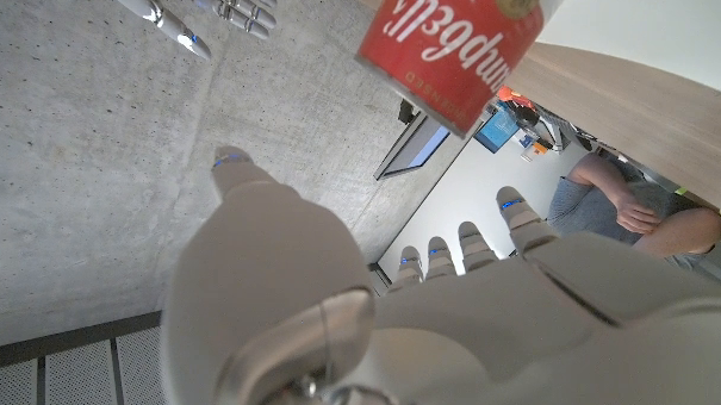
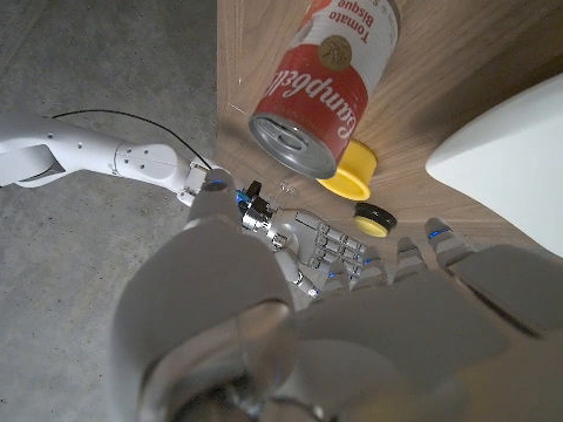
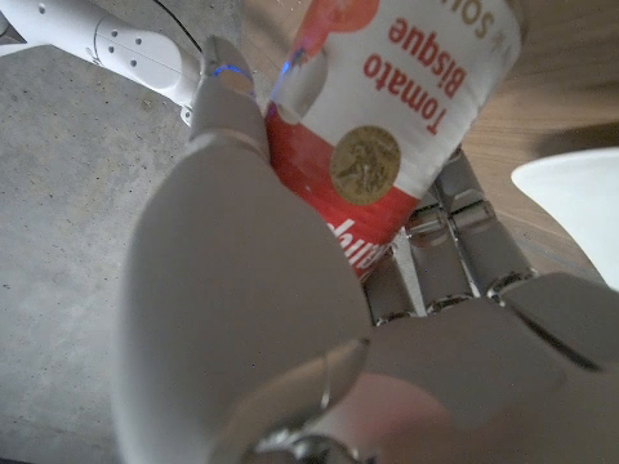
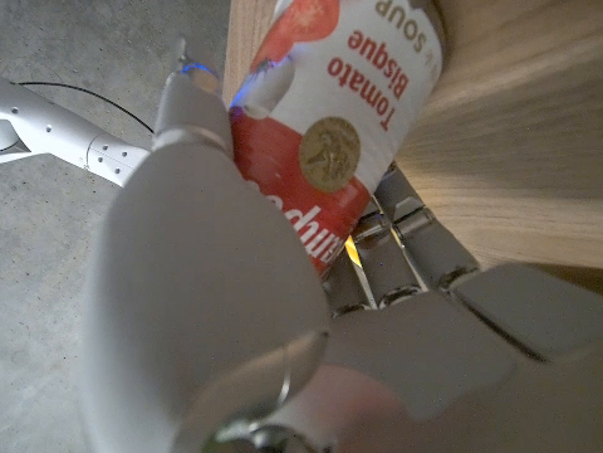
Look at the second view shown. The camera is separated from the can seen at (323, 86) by 0.154 meters.
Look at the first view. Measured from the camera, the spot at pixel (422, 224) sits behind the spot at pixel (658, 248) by 1.682 meters.
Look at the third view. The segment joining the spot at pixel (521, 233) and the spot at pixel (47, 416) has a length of 1.561 meters.
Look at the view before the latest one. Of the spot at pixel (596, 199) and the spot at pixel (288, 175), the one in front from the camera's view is the spot at pixel (288, 175).
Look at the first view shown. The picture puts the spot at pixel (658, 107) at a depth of 0.228 meters.
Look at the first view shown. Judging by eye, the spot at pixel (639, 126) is 0.279 meters from the camera.
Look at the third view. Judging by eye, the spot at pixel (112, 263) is 0.942 meters from the camera.
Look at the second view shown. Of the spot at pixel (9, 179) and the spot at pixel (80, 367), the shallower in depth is the spot at pixel (9, 179).
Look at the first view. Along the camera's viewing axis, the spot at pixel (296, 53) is 0.980 meters out.
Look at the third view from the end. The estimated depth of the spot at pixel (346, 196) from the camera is 0.379 meters.
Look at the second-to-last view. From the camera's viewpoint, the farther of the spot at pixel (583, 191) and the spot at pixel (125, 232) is the spot at pixel (125, 232).
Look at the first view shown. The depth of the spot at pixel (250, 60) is 0.904 meters.
